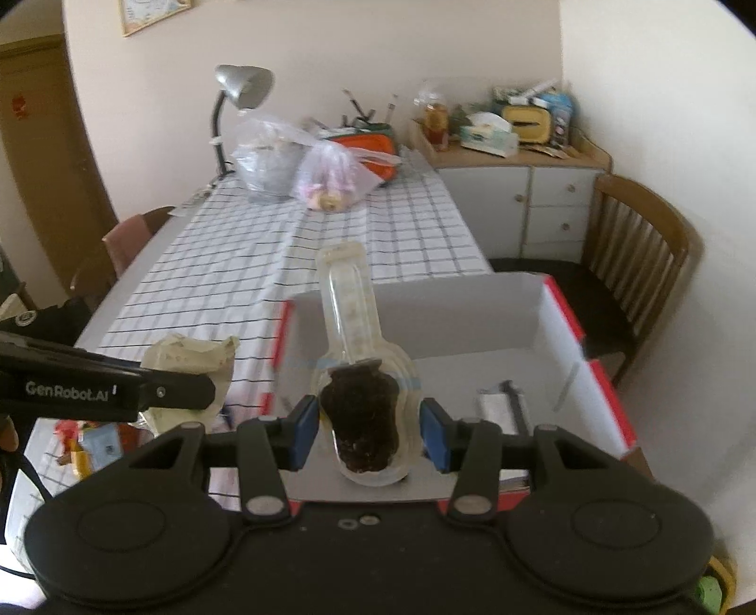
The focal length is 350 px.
Along the image's vertical axis, the desk lamp at (245, 86) is displaced from the box at (471, 334) in this direction: up.
The vertical direction in the picture that takes the desk lamp at (245, 86) to the dark snack at (360, 396) is down.
To reach the horizontal middle of the picture, the cluttered sideboard at (526, 204) must slide left.
In this photo, the way the cluttered sideboard at (526, 204) must go, left or right, to reach the desk lamp at (245, 86) is left.
compared to the dark snack at (360, 396), the desk lamp at (245, 86) is more to the left in this shot.
Along the image's vertical axis, the dark snack at (360, 396) is displaced from the cluttered sideboard at (526, 204) in this direction: down.
